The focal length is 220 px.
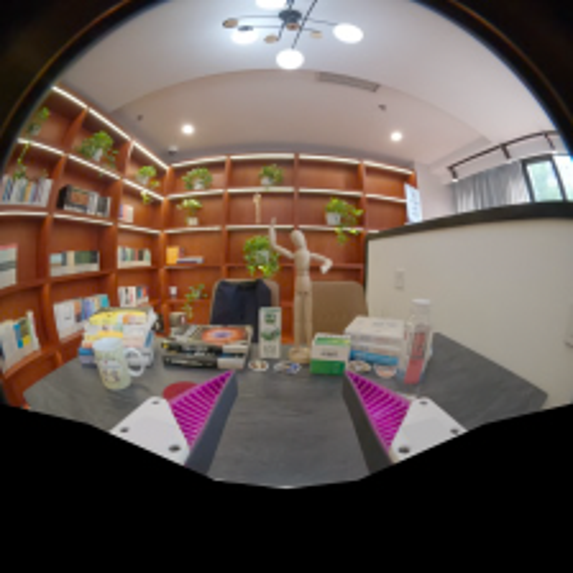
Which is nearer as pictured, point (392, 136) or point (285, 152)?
point (392, 136)

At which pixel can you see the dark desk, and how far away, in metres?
[287,436], 0.277 metres

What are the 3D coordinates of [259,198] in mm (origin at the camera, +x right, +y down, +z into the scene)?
(-314, -967, 2345)

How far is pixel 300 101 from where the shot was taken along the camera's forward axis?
4.706 ft

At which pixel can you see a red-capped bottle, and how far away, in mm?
[423, 341], 356 mm

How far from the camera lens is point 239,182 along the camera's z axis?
2.408 m

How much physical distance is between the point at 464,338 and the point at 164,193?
292.8 cm

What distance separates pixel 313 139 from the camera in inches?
82.54

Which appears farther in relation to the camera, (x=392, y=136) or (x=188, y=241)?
(x=188, y=241)

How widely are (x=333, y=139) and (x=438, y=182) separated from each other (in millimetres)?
1527

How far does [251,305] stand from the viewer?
3.751 ft

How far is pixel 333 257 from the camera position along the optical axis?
2572mm

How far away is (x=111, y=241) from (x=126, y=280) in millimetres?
581

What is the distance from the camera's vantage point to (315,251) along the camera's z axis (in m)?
2.556

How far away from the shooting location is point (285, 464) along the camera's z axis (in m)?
0.217

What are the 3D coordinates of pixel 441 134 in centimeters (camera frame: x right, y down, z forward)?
(160.5, -158.0, 145.4)

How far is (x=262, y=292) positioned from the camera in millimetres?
1127

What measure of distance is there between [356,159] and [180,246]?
2.372 meters

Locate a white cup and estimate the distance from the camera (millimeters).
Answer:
[121, 364], 333 millimeters

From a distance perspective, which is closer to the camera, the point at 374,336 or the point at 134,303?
the point at 374,336
